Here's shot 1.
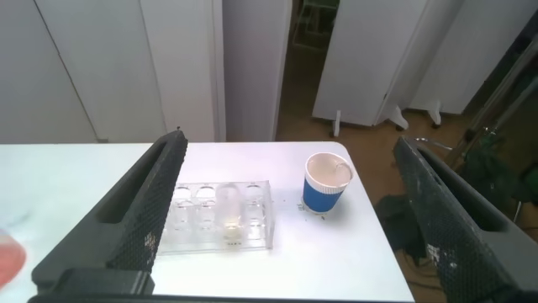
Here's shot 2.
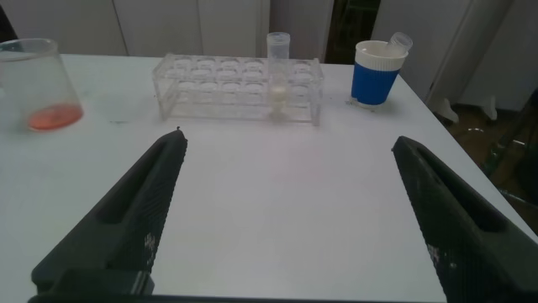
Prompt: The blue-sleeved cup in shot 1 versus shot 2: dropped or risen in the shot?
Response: dropped

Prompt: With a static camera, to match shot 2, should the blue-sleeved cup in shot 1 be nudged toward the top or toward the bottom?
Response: toward the top

